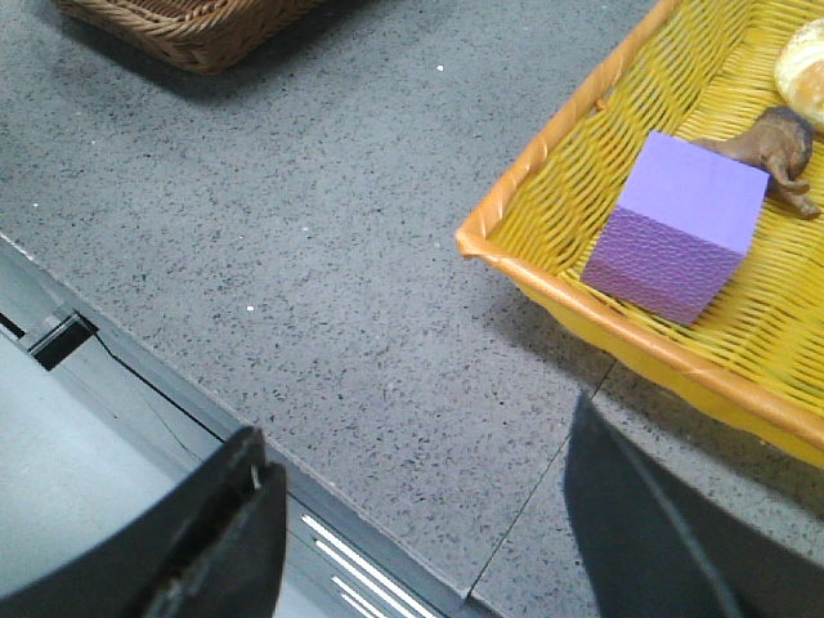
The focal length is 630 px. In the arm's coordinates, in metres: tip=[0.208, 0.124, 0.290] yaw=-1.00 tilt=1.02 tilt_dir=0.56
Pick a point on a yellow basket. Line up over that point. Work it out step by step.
Yellow basket: pixel (688, 76)
Spot straight below the gripper: below the picture
Error right in the picture ≈ 0.184 m
Error up in the picture ≈ 0.327 m
Picture right, in the arm's axes = (cos(yaw), sin(yaw)) = (cos(-1.00), sin(-1.00)) = (0.540, -0.841)
Picture up, in the arm's axes = (-sin(yaw), cos(yaw)) = (0.841, 0.540)
Move = error right * picture right + error up * picture up = 0.184 * (0.540, -0.841) + 0.327 * (0.841, 0.540) = (0.374, 0.022) m
New position = tip + move = (0.208, 0.124) + (0.374, 0.022) = (0.582, 0.146) m
Length of the move = sqrt(0.374^2 + 0.022^2) = 0.375 m
Lined up before moving (within 0.02 m)? 0.375 >= 0.02, so no
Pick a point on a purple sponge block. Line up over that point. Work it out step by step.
Purple sponge block: pixel (676, 237)
Spot straight below the gripper: below the picture
Error right in the picture ≈ 0.118 m
Error up in the picture ≈ 0.149 m
Picture right, in the arm's axes = (cos(yaw), sin(yaw)) = (cos(-1.00), sin(-1.00)) = (0.540, -0.841)
Picture up, in the arm's axes = (-sin(yaw), cos(yaw)) = (0.841, 0.540)
Move = error right * picture right + error up * picture up = 0.118 * (0.540, -0.841) + 0.149 * (0.841, 0.540) = (0.189, -0.019) m
New position = tip + move = (0.208, 0.124) + (0.189, -0.019) = (0.397, 0.105) m
Length of the move = sqrt(0.189^2 + (-0.019)^2) = 0.190 m
Lined up before moving (within 0.02 m)? 0.190 >= 0.02, so no
